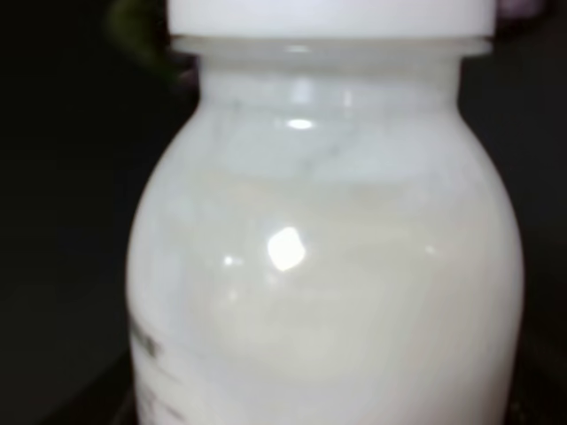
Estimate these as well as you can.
Q1. Say which is more distant from the camera: the surface at (520,108) or the surface at (391,378).
A1. The surface at (520,108).

Q2. Let me know the depth of the surface at (22,143).
A2. 319mm.

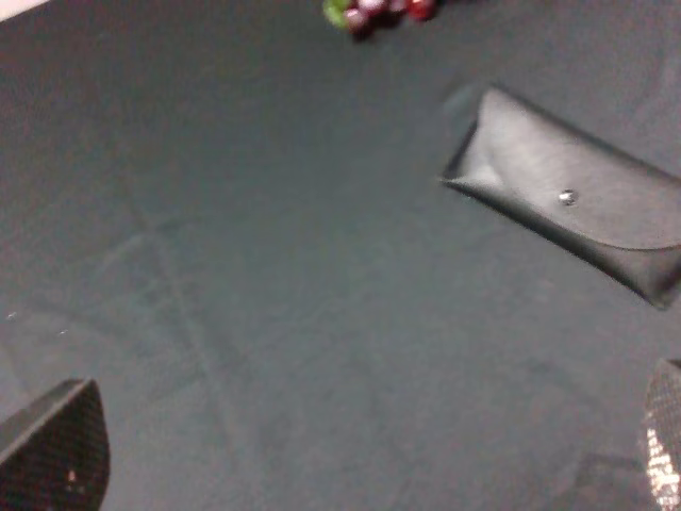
Q3. Say which is more distant from the camera: the surface at (411,468) or the surface at (540,53).
A3. The surface at (540,53).

Q4. Let me know the depth of the surface at (499,481).
A4. 376mm.

